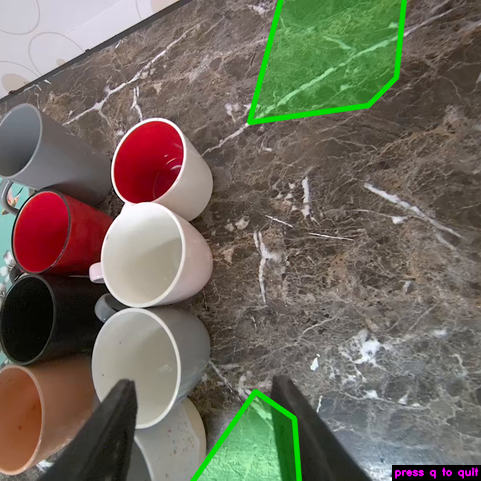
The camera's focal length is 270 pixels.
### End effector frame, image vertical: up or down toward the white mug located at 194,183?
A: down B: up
B

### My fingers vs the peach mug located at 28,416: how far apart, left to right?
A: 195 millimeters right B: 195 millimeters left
B

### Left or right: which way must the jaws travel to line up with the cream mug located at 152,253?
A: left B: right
A

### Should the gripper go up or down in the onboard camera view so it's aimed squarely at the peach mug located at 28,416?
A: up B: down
B

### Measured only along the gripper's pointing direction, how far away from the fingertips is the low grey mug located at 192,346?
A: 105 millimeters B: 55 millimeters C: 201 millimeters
A

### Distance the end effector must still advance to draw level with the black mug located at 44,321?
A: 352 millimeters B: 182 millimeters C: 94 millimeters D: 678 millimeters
B

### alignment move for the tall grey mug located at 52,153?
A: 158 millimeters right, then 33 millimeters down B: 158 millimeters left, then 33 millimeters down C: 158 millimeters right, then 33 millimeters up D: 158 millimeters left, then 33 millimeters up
D

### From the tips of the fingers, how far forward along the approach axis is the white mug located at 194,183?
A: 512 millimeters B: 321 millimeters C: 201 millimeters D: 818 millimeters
C

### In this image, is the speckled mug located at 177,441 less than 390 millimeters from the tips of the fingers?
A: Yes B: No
A

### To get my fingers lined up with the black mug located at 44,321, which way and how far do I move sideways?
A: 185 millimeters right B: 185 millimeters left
B

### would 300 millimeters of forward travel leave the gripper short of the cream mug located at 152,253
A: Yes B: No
B

